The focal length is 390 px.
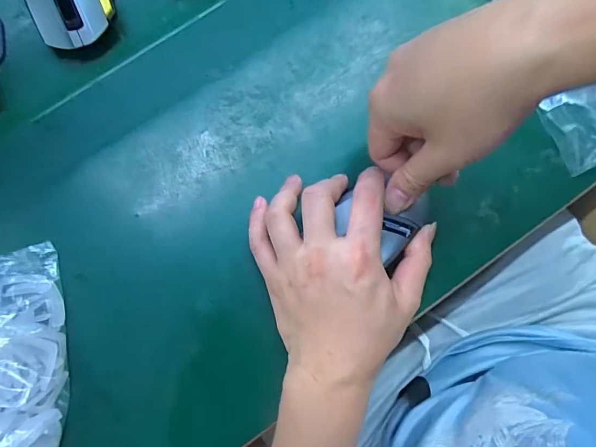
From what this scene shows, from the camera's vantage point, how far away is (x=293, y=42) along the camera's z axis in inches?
13.31

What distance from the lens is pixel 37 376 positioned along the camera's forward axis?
0.265 metres

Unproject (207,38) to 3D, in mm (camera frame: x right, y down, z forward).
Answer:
(-74, -149, 332)

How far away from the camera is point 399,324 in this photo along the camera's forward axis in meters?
0.265

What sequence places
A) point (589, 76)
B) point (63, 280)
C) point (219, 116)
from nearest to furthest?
point (589, 76)
point (63, 280)
point (219, 116)

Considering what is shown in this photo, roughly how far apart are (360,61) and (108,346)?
1.004ft

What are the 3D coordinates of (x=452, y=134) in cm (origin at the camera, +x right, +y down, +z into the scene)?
(8.4, -4.7, 22.5)

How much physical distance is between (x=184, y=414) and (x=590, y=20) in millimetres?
326

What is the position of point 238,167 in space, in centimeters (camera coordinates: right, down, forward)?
(-4.9, -4.3, 31.9)

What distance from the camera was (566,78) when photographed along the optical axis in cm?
18.6

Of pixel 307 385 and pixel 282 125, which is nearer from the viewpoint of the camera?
pixel 307 385

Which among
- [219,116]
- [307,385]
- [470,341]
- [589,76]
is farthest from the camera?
[470,341]

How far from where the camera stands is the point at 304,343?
267 mm

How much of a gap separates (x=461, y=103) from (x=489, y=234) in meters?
0.160

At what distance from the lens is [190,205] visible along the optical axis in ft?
1.016

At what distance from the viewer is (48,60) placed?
323mm

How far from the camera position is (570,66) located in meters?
0.183

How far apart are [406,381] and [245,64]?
1.096 ft

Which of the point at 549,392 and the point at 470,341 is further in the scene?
the point at 470,341

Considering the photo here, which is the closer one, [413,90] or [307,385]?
[413,90]

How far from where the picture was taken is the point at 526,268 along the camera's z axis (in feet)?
1.368

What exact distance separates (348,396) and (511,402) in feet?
0.378

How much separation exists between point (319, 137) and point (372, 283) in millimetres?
136
